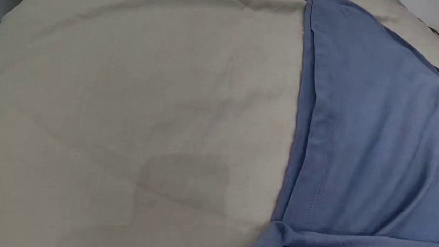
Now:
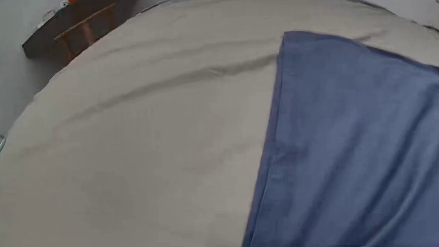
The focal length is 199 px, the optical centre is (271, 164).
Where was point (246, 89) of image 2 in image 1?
[272, 29]
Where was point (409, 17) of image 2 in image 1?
[417, 14]
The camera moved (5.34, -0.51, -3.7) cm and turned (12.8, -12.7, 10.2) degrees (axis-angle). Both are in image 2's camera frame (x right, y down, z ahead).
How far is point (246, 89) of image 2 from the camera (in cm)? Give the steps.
Match in image 1: (272, 29)
Lens distortion: too large to triangulate
Depth by eye ~ 23.6 cm
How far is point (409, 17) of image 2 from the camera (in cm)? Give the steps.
Match in image 1: (417, 14)
Lens distortion: too large to triangulate
Depth by eye ~ 81.8 cm
